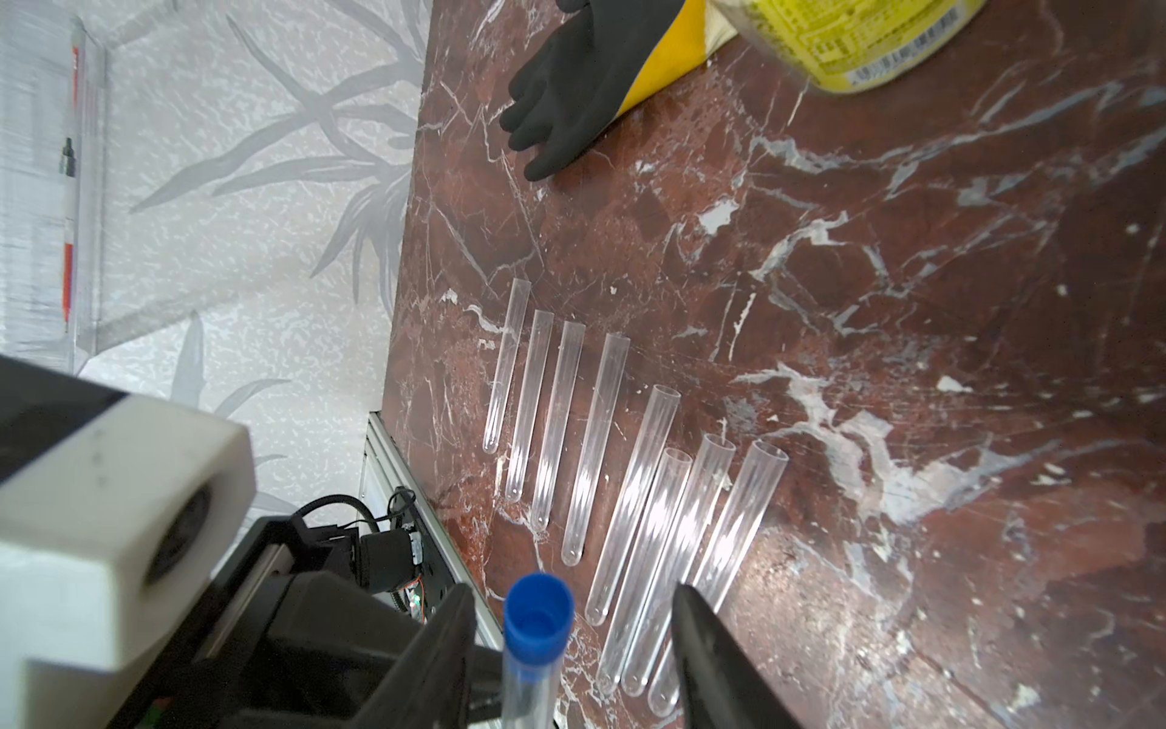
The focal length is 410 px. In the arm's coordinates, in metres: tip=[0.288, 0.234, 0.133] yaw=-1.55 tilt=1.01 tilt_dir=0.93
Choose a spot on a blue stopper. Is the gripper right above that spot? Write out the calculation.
Blue stopper: at (539, 615)
Spot straight below the gripper: (571, 600)
Error right in the image ≈ -0.001 m
Error up in the image ≈ -0.001 m
Image right, in the arm's axes = (cos(yaw), sin(yaw)) = (cos(-1.55), sin(-1.55)) = (0.021, -1.000)
Image up, in the arm's axes = (-sin(yaw), cos(yaw)) = (1.000, 0.021)
Move = error right · image right + error up · image up = -0.001 · (0.021, -1.000) + (-0.001) · (1.000, 0.021) = (-0.001, 0.001) m
New position = tip + move = (0.288, 0.234) + (-0.001, 0.001) = (0.287, 0.235) m
Distance to move = √((-0.001)² + 0.001²) = 0.001 m
Lined up (within 0.02 m)? 0.001 < 0.02, so yes
